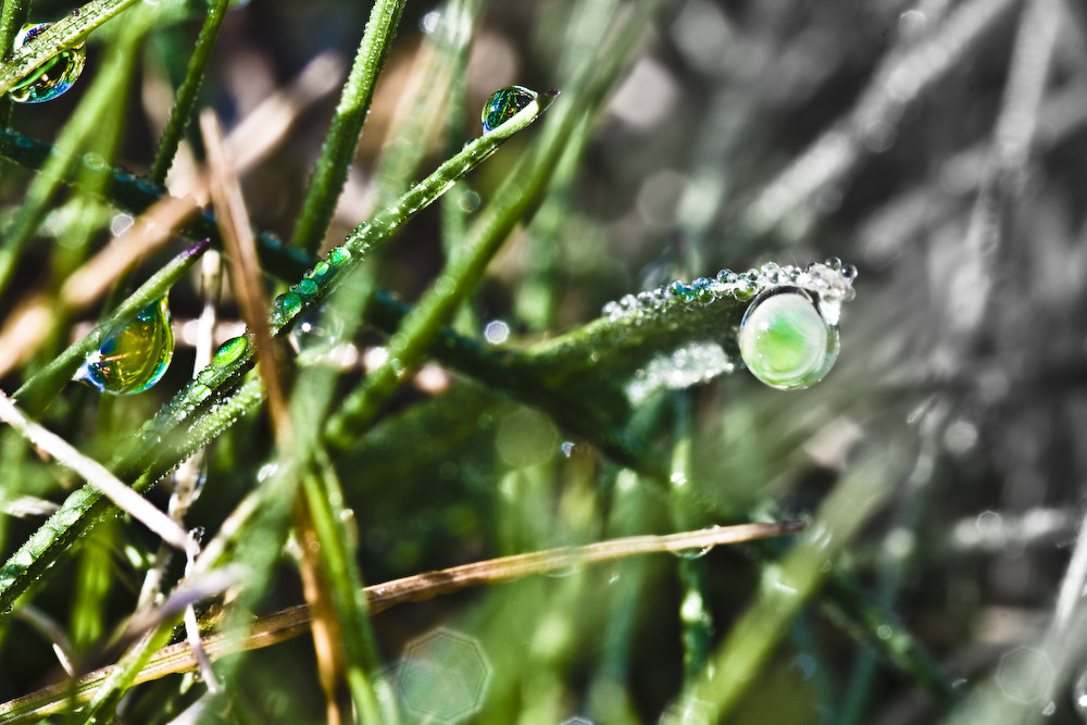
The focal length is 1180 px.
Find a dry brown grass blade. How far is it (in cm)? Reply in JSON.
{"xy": [242, 266], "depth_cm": 3.6}
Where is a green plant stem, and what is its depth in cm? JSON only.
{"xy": [689, 566], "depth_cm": 4.5}
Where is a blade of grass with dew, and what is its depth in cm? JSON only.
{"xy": [795, 579], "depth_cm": 4.7}
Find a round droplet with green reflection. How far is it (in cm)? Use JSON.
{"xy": [787, 339], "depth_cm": 4.2}
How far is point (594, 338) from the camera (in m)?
0.047
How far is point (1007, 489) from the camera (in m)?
0.064
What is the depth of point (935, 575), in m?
0.062
